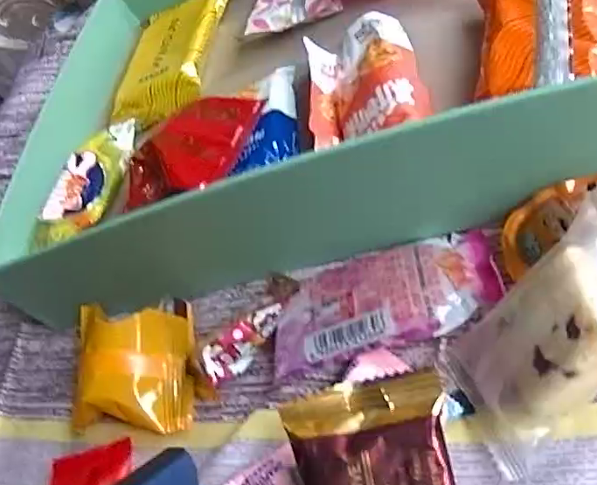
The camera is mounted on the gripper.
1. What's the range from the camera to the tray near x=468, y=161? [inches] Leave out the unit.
7.8
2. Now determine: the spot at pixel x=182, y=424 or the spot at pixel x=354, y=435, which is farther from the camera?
spot at pixel x=182, y=424
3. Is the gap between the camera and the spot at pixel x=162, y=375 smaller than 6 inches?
No.
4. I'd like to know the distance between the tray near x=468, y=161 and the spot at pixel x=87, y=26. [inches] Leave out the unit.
11.6
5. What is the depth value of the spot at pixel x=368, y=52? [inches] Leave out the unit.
11.3
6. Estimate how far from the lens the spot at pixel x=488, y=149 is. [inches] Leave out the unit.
7.6
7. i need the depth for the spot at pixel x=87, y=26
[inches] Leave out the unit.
15.4
